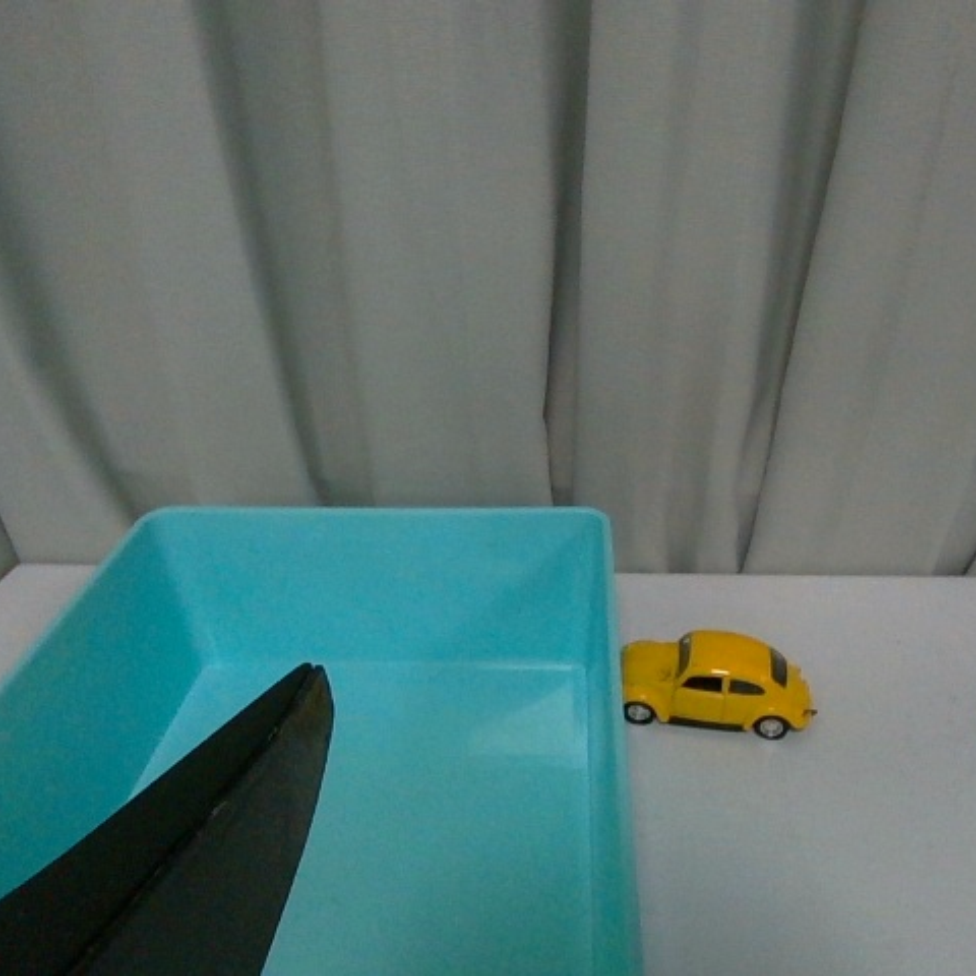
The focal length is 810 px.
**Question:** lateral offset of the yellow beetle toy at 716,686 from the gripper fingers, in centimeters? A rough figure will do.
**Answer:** 7 centimeters right.

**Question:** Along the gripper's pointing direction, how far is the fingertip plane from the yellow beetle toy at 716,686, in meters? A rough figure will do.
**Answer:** 0.23 meters.

